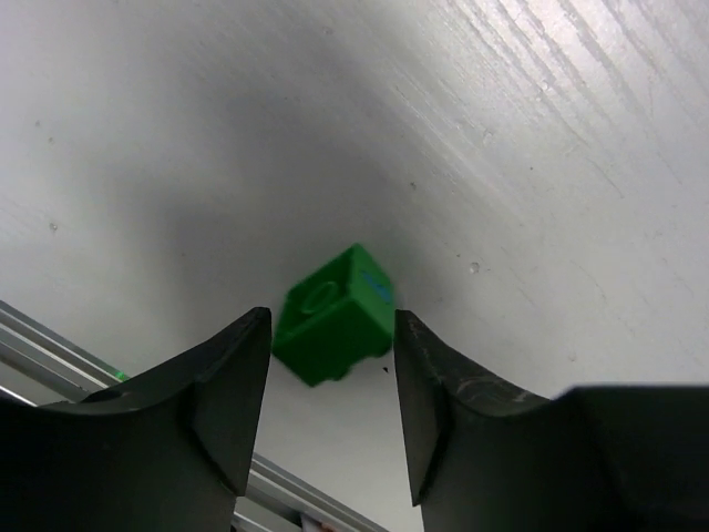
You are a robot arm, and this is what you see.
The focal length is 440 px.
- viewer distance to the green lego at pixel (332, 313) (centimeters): 12
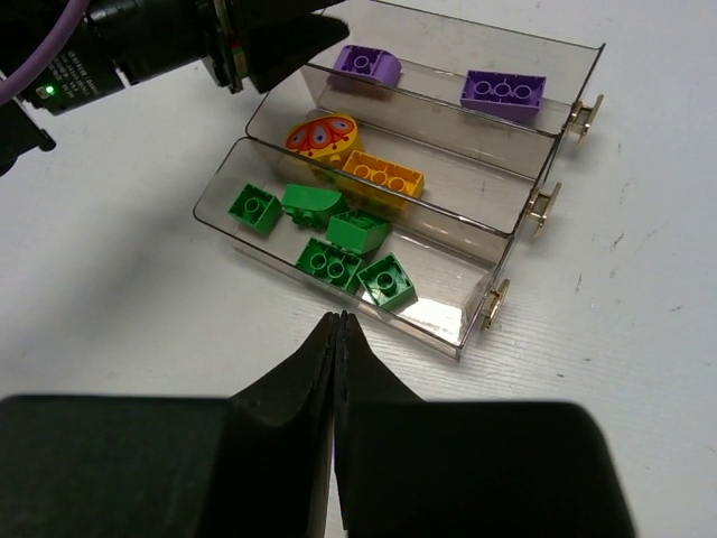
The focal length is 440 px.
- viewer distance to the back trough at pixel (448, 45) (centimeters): 37
